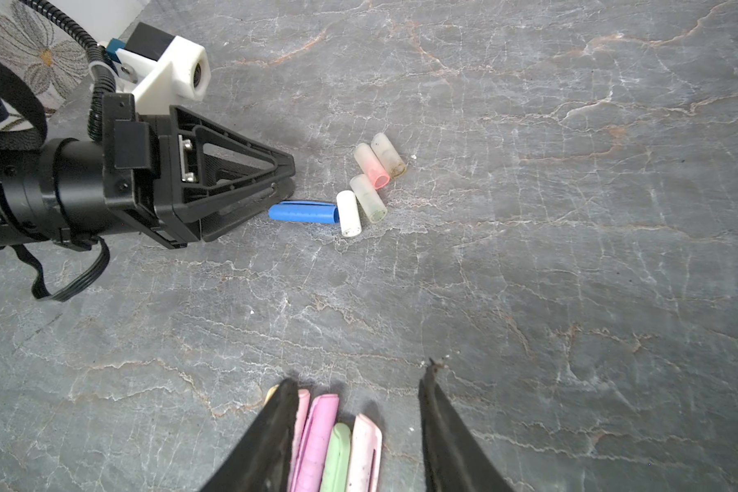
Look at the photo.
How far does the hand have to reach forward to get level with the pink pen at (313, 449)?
Projected onto the approach axis, the distance from the fingertips to the pink pen at (313, 449) comes to 3 cm.

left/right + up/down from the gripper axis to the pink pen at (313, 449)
To line the gripper up with the pink pen at (313, 449) in its own frame, it should move 2 cm to the left and 9 cm down.

